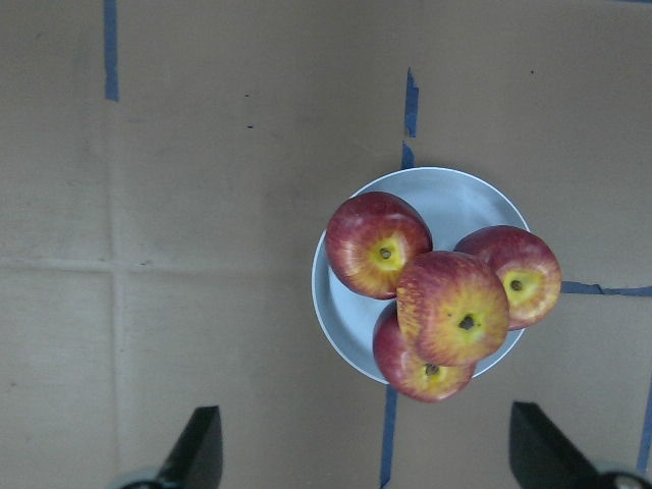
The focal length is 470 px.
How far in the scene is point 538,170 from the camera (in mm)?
388

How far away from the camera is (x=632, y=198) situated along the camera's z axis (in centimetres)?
39.2

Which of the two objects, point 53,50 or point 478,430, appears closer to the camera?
point 53,50

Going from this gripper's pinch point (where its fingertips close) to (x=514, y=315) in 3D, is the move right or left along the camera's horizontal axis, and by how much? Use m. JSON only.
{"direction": "right", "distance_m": 0.119}

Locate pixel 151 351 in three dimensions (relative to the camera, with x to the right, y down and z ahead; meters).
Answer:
(-0.151, 0.092, 0.404)

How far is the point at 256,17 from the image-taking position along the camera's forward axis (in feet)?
1.198

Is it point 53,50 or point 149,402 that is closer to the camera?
point 53,50

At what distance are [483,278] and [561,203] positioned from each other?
16.8 cm

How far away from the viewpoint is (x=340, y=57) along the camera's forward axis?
0.371 m

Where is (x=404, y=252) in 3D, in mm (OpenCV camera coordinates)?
(52, 5, 323)

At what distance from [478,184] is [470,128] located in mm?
48

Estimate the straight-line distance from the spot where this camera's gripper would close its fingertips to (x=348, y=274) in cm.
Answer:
17.0

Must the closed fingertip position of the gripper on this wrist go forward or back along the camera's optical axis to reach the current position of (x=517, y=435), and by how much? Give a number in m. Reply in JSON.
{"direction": "back", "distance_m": 0.020}

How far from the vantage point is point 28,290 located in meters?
0.394

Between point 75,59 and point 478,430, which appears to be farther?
point 478,430

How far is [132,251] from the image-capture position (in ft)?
1.282

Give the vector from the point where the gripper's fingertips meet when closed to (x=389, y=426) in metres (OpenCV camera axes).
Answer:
(0.043, 0.104, 0.260)

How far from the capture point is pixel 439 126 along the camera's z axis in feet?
1.248

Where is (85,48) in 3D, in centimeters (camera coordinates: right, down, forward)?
(-18.8, -15.2, 36.6)

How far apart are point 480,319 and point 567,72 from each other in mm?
233

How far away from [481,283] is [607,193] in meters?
0.200

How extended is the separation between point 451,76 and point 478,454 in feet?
1.076

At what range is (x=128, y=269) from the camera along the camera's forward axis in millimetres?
393

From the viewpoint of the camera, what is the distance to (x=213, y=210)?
387 millimetres

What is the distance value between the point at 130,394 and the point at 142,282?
0.101 m
